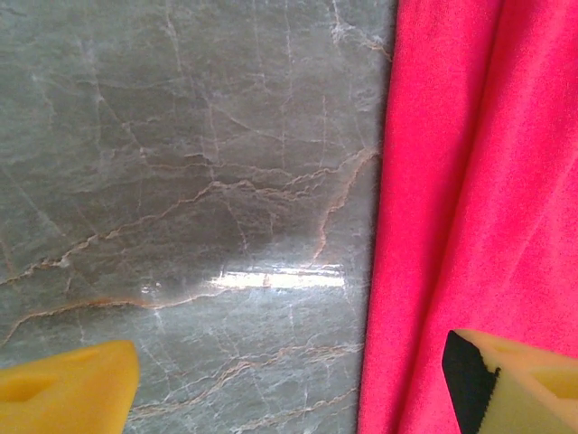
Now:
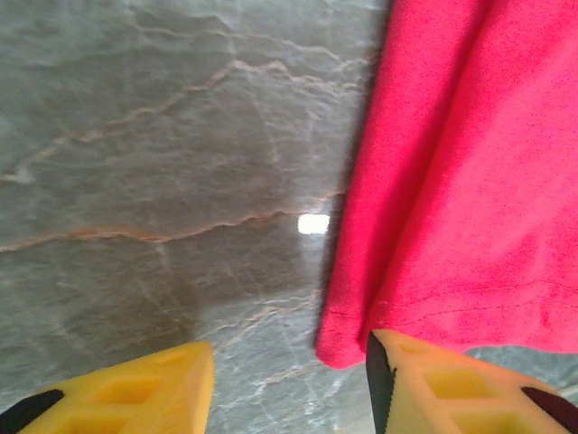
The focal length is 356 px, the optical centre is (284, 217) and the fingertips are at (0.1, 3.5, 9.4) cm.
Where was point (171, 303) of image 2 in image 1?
[163, 356]
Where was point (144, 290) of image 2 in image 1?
[143, 346]
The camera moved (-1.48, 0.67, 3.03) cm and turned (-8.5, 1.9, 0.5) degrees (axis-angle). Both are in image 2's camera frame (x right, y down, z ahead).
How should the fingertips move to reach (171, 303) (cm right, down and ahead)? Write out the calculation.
In image 1: (163, 356)
Lens distortion: small
Without the rotation = (163, 356) rotated by (8.5, -1.9, -0.5) degrees = (156, 300)
Parallax in x = 156 - 171 = -15 px
Pixels from centre = 156 - 284 = -128 px
Depth = (focal length * move right - pixels from centre * move ahead) / parallax = (356 * (-1.48) - (-128) * 3.03) / (-15) = (-526.88 - (-387.84)) / (-15) = -139.04 / (-15) = 9.3 cm
Right of the camera = (x - centre x) * depth / focal length = (171 - 284) * 9.3 / 356 = -3.0 cm
Down from the camera = (y - centre y) * depth / focal length = (303 - 217) * 9.3 / 356 = 2.2 cm
From the fingertips = (right, down, depth) - fingertips = (-3.0, 2.2, 9.3) - (0.1, 3.5, 9.4) = (-3.1, -1.3, -0.1) cm
Is that point where the fingertips would close? maybe
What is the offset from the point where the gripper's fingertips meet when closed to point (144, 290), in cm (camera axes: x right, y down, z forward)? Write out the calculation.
In image 1: (143, 346)
Lens distortion: small
Without the rotation = (143, 346) rotated by (8.5, -1.9, -0.5) degrees = (136, 291)
Parallax in x = 136 - 144 = -8 px, too small to triangulate
Estimated depth ≈ 8.9 cm
Right of the camera = (x - centre x) * depth / focal length = (144 - 284) * 8.9 / 356 = -3.5 cm
Down from the camera = (y - centre y) * depth / focal length = (290 - 217) * 8.9 / 356 = 1.8 cm
From the fingertips = (right, down, depth) - fingertips = (-3.5, 1.8, 8.9) - (0.1, 3.5, 9.4) = (-3.6, -1.7, -0.5) cm
Is that point where the fingertips would close? maybe
